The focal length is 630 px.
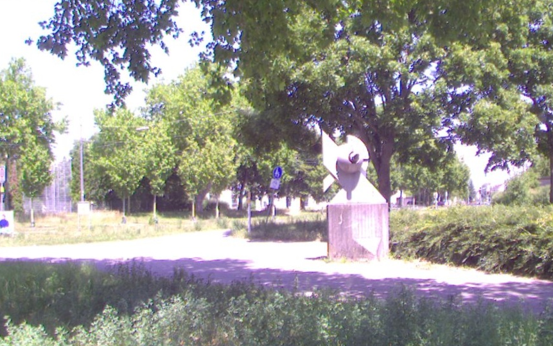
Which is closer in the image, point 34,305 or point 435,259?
point 34,305

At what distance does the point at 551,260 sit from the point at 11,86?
5326 cm

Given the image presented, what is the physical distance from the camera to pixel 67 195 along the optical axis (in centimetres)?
7605

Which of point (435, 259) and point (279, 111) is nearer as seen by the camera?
point (435, 259)

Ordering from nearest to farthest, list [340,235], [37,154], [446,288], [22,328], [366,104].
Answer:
[22,328] < [446,288] < [340,235] < [366,104] < [37,154]

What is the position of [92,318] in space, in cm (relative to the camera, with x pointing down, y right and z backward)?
(167, -220, -756)

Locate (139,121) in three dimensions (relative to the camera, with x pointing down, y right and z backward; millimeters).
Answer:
(-4902, -13709, -64310)

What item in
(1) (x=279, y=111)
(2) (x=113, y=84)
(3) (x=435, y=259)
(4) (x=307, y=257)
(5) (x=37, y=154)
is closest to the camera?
(2) (x=113, y=84)

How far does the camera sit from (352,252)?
51.3ft

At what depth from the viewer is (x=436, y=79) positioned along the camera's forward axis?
24457mm

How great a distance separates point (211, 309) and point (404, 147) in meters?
19.2

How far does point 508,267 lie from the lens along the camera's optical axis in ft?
41.4

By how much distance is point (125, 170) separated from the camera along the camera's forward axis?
166 feet

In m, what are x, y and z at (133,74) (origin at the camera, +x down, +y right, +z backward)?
(-2.02, -3.08, -13.99)

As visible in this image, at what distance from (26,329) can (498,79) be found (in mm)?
18916

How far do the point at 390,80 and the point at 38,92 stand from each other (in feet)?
136

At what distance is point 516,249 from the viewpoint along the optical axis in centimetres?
1233

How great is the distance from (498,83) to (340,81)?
5.61 m

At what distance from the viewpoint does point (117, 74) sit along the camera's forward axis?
45.2 feet

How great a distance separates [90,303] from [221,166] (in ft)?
120

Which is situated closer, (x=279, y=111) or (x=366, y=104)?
(x=279, y=111)

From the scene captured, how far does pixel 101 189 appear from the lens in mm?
72039

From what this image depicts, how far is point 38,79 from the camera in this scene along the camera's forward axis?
5823 centimetres
